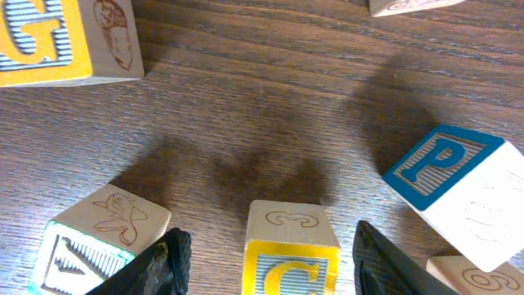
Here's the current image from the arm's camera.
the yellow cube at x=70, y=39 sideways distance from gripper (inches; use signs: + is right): -1.9
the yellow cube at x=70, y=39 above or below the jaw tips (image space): above
